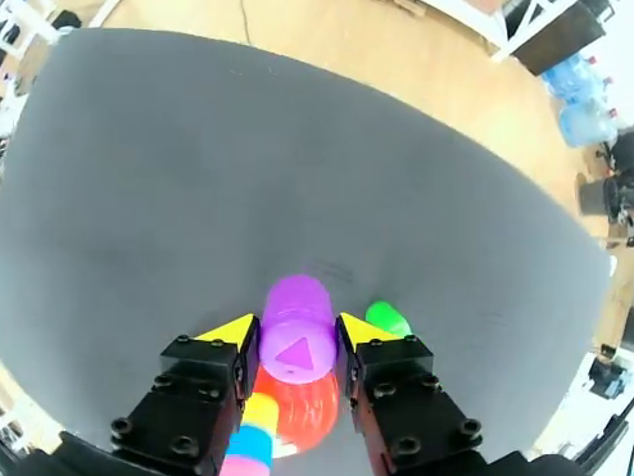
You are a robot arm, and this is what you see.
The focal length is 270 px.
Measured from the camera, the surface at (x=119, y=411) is 23.9 centimetres away.
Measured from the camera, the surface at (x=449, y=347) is 27.2 centimetres away.
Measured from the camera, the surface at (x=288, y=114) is 24.0 centimetres away.
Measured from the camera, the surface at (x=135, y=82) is 21.9 centimetres away.
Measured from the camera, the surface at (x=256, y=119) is 23.7 centimetres away.
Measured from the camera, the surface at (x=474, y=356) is 27.7 centimetres away.
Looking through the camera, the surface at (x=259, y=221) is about 24.4 centimetres away.
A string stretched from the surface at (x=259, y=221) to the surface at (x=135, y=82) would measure 22.2 centimetres.
